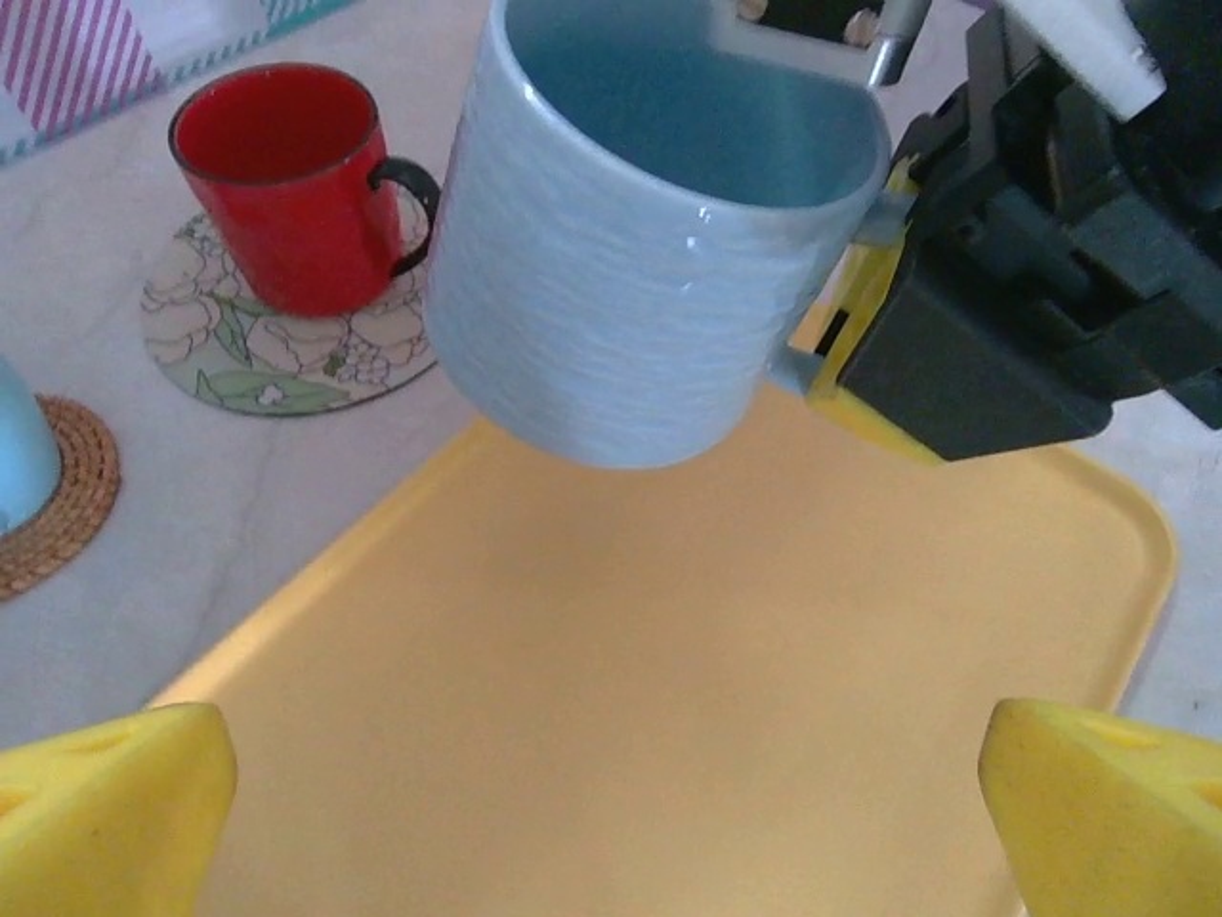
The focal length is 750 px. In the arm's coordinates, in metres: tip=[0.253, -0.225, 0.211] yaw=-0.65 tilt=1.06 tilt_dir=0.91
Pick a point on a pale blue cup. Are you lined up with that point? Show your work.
Pale blue cup: pixel (31, 469)
Going straight down, the gripper lands at: (588, 889)
Offset right in the image ≈ -0.225 m
Offset up in the image ≈ 0.144 m
Image right, in the arm's axes = (cos(yaw), sin(yaw)) = (cos(-0.65), sin(-0.65)) = (0.796, -0.605)
Image up, in the arm's axes = (-sin(yaw), cos(yaw)) = (0.605, 0.796)
Move = offset right × image right + offset up × image up = -0.225 × (0.796, -0.605) + 0.144 × (0.605, 0.796) = (-0.092, 0.251) m
Goal = tip + move = (0.253, -0.225) + (-0.092, 0.251) = (0.161, 0.026) m
Length of the move = √((-0.092)² + 0.251²) = 0.267 m
Lined up (within 0.02 m)? 0.267 ≥ 0.02, so no
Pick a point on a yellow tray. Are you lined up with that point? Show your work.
Yellow tray: pixel (697, 688)
Going straight down, the gripper lands at: (588, 889)
Offset right in the image ≈ 0.041 m
Offset up in the image ≈ 0.067 m
Image right, in the arm's axes = (cos(yaw), sin(yaw)) = (cos(-0.65), sin(-0.65)) = (0.796, -0.605)
Image up, in the arm's axes = (-sin(yaw), cos(yaw)) = (0.605, 0.796)
Move = offset right × image right + offset up × image up = 0.041 × (0.796, -0.605) + 0.067 × (0.605, 0.796) = (0.073, 0.029) m
Goal = tip + move = (0.253, -0.225) + (0.073, 0.029) = (0.326, -0.196) m
Length of the move = √(0.073² + 0.029²) = 0.079 m
Lined up (within 0.02 m)? 0.079 ≥ 0.02, so no
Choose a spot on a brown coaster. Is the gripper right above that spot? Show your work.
Brown coaster: pixel (35, 549)
Going straight down, the gripper lands at: (588, 889)
Offset right in the image ≈ -0.229 m
Offset up in the image ≈ 0.121 m
Image right, in the arm's axes = (cos(yaw), sin(yaw)) = (cos(-0.65), sin(-0.65)) = (0.796, -0.605)
Image up, in the arm's axes = (-sin(yaw), cos(yaw)) = (0.605, 0.796)
Move = offset right × image right + offset up × image up = -0.229 × (0.796, -0.605) + 0.121 × (0.605, 0.796) = (-0.109, 0.235) m
Goal = tip + move = (0.253, -0.225) + (-0.109, 0.235) = (0.144, 0.010) m
Length of the move = √((-0.109)² + 0.235²) = 0.259 m
Lined up (within 0.02 m)? 0.259 ≥ 0.02, so no
